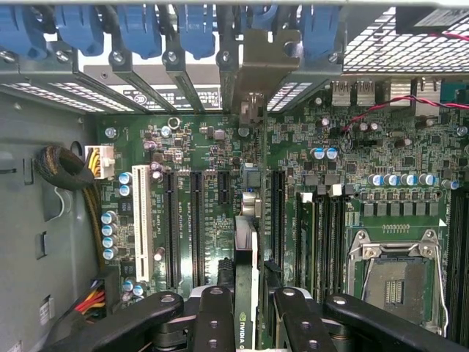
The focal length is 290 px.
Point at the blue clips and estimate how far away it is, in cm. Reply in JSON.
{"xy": [139, 29], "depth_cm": 9.4}
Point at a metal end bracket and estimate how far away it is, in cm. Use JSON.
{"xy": [256, 67], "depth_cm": 10.5}
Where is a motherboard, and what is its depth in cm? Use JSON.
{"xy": [220, 147], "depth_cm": 22.0}
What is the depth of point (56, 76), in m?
0.112
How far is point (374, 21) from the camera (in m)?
0.109
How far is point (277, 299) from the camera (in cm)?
10.1
